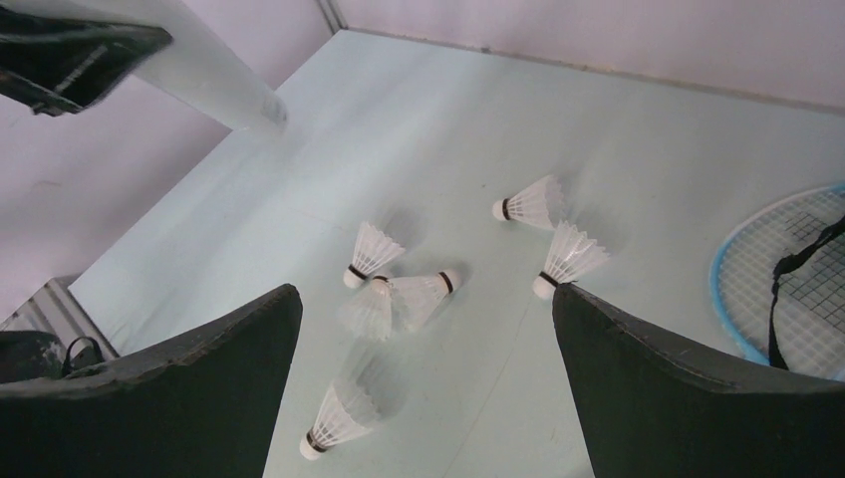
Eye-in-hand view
Query: For the quickest grab of the white shuttlecock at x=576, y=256, should the gripper parked at the left or right edge of the picture be used?
Result: right
Query: Would pushing the white shuttlecock toward the gripper mean moving it rightward in the camera's view?
Result: no
